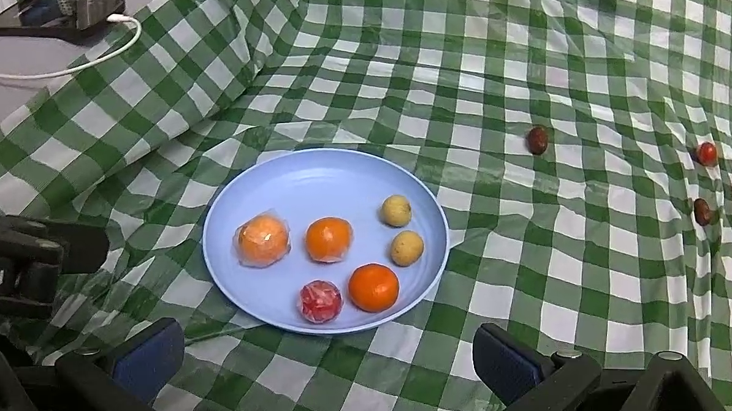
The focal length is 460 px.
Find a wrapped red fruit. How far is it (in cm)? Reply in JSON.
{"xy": [321, 301], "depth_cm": 31.8}
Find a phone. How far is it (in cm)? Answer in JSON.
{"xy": [57, 16], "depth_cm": 37.5}
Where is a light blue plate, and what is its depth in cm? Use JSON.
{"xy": [315, 181], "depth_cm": 43.3}
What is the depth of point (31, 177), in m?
0.292
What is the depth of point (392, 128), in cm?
50.4
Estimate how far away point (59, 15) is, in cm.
37.5
